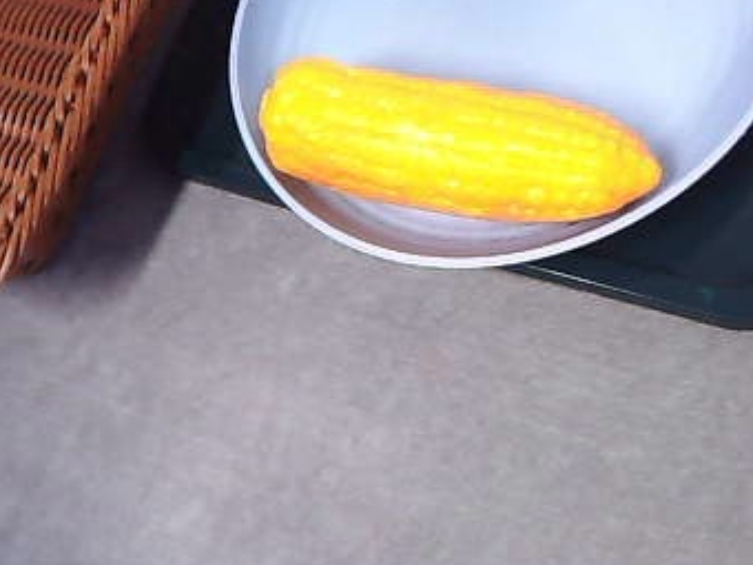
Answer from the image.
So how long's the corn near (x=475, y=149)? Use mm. 136
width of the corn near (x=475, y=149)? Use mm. 43
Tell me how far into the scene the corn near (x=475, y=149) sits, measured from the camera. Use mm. 327
